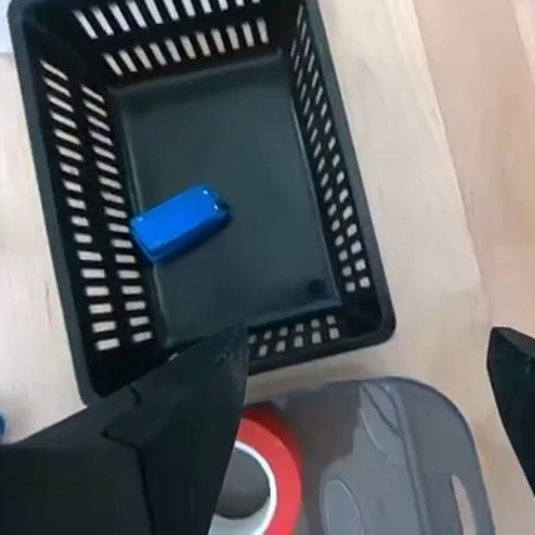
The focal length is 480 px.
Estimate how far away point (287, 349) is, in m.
0.17
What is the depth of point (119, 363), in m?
0.18
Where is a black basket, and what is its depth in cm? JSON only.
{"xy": [300, 238], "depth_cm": 22.4}
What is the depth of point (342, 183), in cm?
18.5
